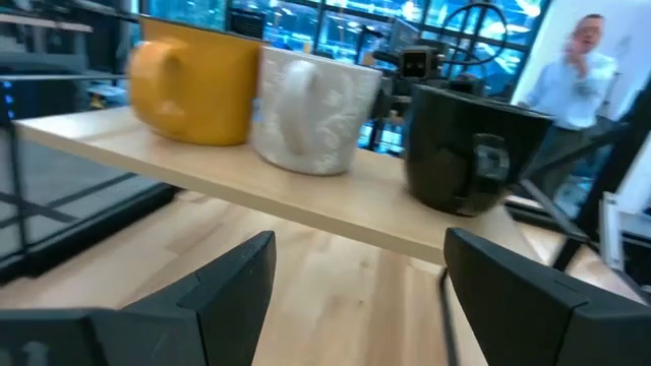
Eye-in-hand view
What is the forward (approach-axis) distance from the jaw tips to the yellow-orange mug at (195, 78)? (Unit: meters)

Approximately 0.17 m.

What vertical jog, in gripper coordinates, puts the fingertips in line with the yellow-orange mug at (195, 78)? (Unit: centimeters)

Move 5 cm up.

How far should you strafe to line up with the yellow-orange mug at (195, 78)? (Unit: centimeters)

Probably 11 cm left.

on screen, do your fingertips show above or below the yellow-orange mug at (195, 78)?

In the image, the fingertips are below the yellow-orange mug at (195, 78).

